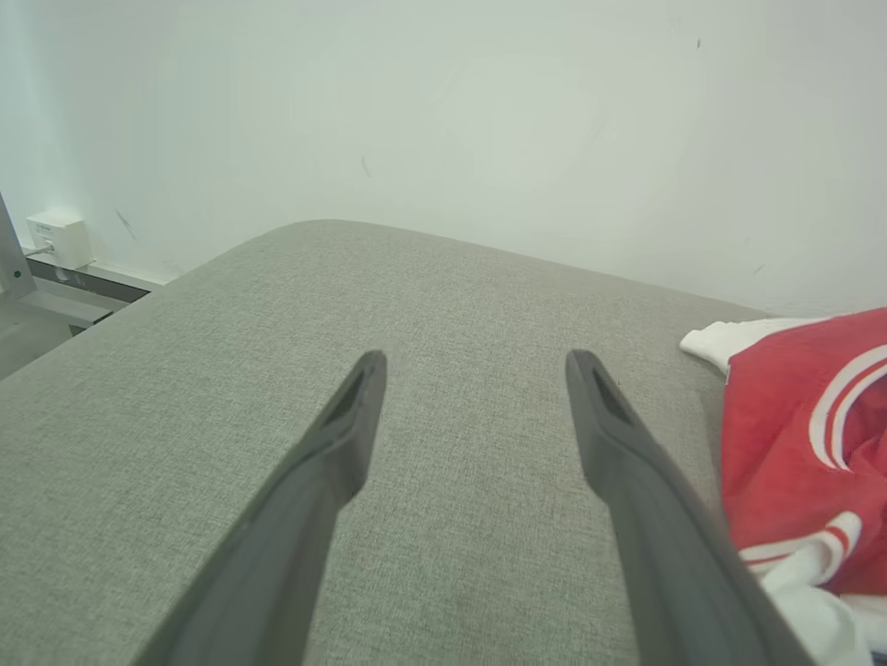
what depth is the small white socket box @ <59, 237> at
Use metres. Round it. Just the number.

0.78

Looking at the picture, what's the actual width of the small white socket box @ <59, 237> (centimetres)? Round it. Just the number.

10

